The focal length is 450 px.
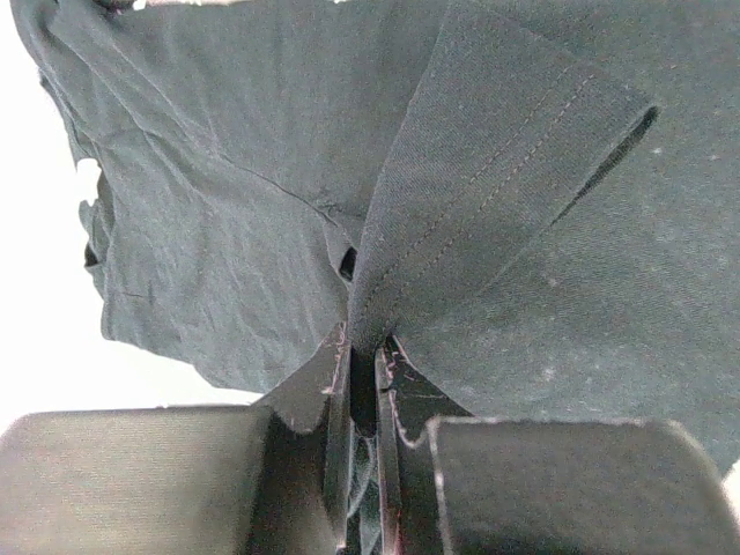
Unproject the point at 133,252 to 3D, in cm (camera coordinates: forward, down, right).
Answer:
(38.4, -2.5, -20.4)

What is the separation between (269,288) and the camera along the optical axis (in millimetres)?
308

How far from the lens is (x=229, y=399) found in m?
0.394

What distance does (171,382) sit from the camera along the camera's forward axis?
17.23 inches

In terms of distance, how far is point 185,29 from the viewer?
10.23 inches

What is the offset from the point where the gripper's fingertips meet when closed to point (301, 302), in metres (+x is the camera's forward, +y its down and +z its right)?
(0.148, -0.006, -0.045)

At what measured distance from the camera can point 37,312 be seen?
0.382 metres

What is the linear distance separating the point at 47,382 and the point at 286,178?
308mm

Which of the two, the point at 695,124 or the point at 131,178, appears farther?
the point at 131,178

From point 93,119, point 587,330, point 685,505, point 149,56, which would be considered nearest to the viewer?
point 685,505

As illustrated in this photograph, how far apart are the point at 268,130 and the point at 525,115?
0.155m

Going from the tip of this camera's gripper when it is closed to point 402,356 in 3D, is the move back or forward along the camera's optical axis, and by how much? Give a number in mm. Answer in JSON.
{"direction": "back", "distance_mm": 33}

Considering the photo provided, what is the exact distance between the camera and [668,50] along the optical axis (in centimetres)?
15.1

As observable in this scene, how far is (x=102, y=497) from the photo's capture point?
31 millimetres

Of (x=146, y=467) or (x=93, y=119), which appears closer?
(x=146, y=467)

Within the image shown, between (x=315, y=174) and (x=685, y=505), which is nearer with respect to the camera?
(x=685, y=505)

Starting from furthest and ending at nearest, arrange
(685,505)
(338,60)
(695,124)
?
(338,60) > (695,124) > (685,505)

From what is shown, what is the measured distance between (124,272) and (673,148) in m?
0.412

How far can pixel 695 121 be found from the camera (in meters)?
0.154

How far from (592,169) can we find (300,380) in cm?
11.8

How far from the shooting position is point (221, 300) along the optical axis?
344 millimetres

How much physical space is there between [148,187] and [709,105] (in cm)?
33.9

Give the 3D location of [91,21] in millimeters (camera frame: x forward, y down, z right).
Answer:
(299, -174, -187)

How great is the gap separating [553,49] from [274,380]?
0.284m

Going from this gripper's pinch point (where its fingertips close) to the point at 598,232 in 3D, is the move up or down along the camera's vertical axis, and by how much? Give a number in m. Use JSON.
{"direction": "up", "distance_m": 0.038}

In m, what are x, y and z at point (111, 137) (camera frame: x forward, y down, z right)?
(0.338, -0.110, -0.197)

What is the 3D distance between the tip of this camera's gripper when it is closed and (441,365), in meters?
0.059
